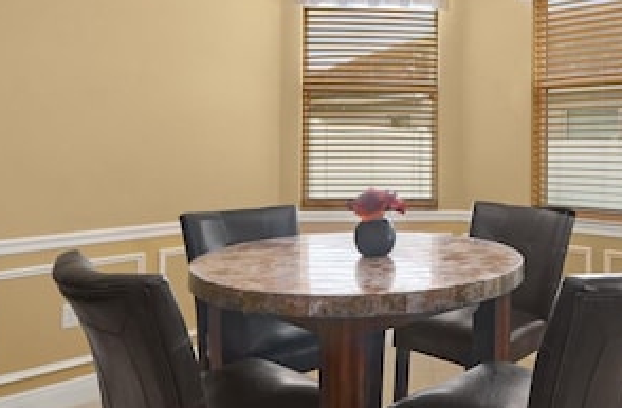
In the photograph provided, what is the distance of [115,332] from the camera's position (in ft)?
5.50

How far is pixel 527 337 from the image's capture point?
8.08 ft

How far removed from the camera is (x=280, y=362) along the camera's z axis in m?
2.55

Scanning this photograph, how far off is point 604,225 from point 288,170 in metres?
1.93

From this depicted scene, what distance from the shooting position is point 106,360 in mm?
1801

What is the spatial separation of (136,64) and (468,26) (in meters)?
1.93

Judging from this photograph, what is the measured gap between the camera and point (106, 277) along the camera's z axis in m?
1.62

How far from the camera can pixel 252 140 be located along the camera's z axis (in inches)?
159

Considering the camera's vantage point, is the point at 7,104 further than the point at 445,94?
No

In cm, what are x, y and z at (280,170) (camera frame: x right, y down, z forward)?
(-17, -22, 418)

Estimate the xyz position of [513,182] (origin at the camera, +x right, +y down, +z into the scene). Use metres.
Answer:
(1.20, -0.12, 3.71)

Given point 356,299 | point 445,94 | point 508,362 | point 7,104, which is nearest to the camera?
point 356,299

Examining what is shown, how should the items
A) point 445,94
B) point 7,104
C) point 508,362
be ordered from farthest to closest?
1. point 445,94
2. point 7,104
3. point 508,362

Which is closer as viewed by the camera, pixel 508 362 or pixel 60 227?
pixel 508 362

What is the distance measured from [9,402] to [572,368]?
2756mm

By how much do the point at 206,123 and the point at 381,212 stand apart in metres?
1.95

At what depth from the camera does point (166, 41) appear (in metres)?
3.64

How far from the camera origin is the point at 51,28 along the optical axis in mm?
3305

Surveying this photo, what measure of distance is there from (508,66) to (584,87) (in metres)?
0.51

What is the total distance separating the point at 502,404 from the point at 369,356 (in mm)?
437

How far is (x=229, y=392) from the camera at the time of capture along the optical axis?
6.53 ft

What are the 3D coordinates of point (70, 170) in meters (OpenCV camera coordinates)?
(-1.12, -0.19, 3.44)
